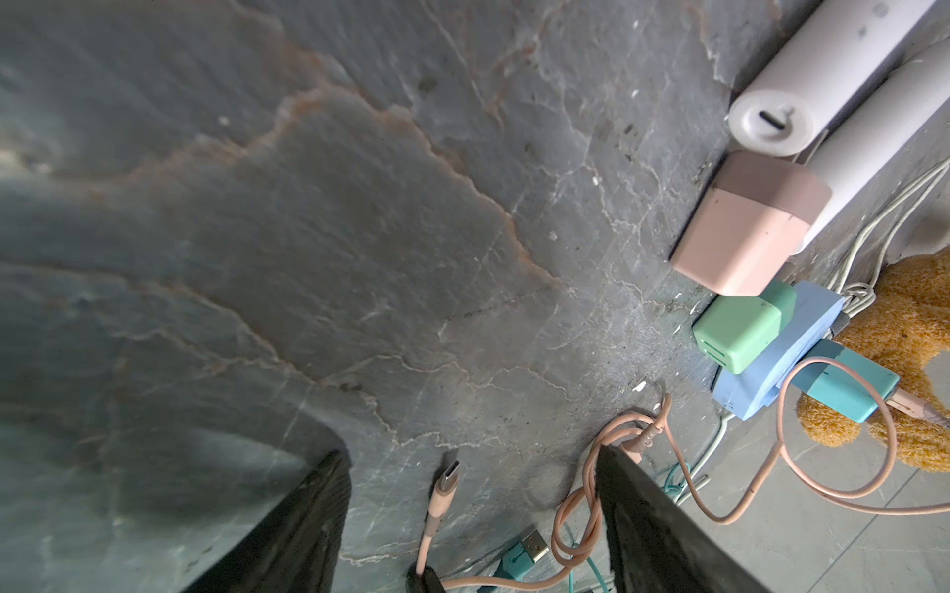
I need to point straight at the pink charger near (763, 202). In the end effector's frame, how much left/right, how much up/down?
To line the gripper up with the pink charger near (763, 202) in its own frame, it should move 0.098 metres right and 0.060 metres up.
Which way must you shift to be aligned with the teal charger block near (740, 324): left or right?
To reach the teal charger block near (740, 324), the hand has to go right.
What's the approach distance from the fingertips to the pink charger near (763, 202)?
The pink charger near (763, 202) lies ahead of the gripper tips, along the gripper axis, by 0.050 metres.
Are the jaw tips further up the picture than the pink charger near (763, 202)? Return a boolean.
False.
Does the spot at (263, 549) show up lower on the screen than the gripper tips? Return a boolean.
True.
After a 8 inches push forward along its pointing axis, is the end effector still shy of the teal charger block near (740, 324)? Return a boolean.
false
